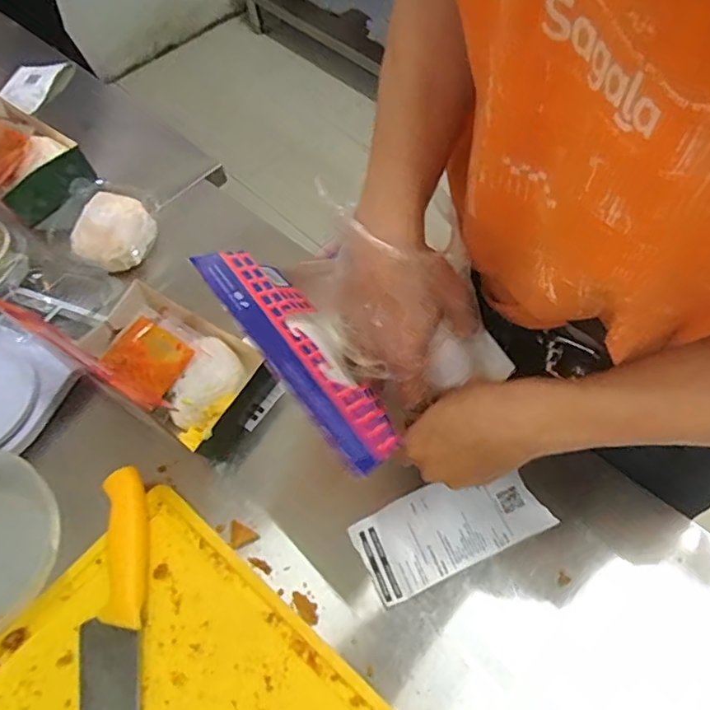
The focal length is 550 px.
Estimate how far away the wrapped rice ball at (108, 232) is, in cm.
63.9
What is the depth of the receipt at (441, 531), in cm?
49.6
